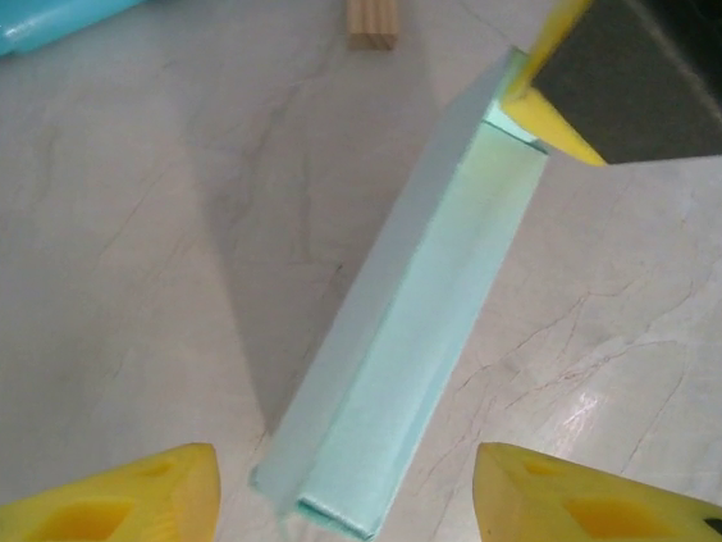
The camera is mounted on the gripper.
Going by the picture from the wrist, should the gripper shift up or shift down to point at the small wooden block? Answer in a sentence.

Go up.

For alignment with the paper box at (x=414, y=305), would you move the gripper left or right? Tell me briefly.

Looks like right.

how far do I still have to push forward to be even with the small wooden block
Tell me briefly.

Still 268 millimetres.

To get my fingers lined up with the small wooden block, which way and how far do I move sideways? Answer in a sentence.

I'd say 17 millimetres to the right.

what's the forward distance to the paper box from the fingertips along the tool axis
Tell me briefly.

Roughly 78 millimetres ahead of the tips.

